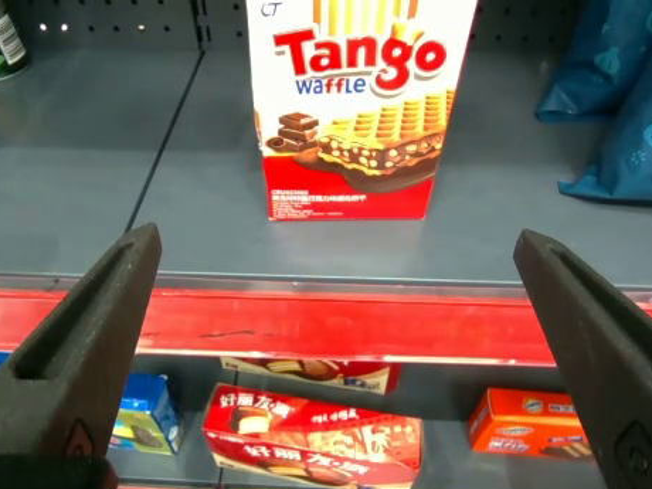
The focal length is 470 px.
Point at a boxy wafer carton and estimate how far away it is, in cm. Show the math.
Position in the image: (352, 105)
Edges: (254, 110), (451, 110)
Size in pixels = 451 − 254 = 197 px
Actual size ≈ 9.8 cm
Depth = focal length × actual size / size in pixels = 470 × 9.8 / 197 = 23.4 cm
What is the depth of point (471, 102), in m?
0.375
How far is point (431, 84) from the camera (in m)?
0.222
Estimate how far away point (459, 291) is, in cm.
24.7
